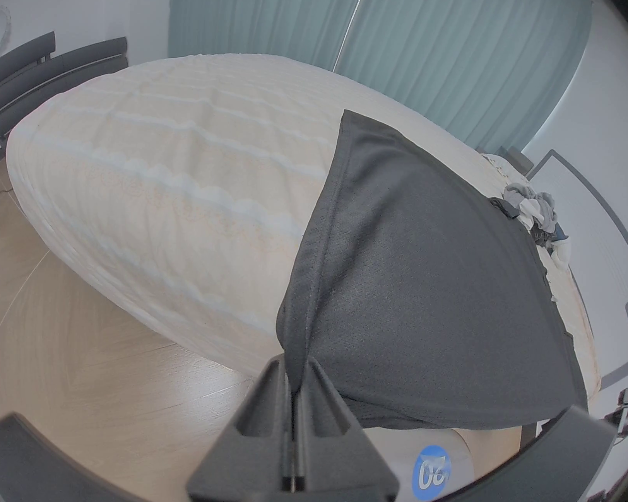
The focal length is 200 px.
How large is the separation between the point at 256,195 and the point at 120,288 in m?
0.203

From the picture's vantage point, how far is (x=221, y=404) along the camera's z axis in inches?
13.78

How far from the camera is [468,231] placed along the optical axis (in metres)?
0.222

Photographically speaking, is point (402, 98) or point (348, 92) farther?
point (402, 98)

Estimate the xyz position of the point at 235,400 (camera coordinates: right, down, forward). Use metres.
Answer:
(-0.170, 0.341, 0.367)

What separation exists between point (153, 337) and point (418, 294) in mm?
543

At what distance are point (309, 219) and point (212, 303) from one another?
92 mm

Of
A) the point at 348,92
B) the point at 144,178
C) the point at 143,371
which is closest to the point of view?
the point at 144,178

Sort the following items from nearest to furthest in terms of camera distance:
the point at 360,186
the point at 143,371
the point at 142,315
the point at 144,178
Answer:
the point at 144,178
the point at 360,186
the point at 142,315
the point at 143,371

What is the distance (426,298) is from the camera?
0.452 feet

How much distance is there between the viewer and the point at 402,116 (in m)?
0.628

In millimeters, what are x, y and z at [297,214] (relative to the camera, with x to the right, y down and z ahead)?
(-12, -27, 147)

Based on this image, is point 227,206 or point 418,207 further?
point 418,207

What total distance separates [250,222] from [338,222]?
6.1 centimetres

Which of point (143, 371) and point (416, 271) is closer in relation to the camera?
point (416, 271)

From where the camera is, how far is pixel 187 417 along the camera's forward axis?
0.994 ft

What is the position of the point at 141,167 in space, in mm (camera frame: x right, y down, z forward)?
(-139, -70, 122)

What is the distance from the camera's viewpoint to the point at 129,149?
126mm

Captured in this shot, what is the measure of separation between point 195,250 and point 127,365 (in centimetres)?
48.2

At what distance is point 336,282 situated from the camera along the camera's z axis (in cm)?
12.2

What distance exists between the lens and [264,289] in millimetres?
122

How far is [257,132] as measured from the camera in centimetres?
20.2

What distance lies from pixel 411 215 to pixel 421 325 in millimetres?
107
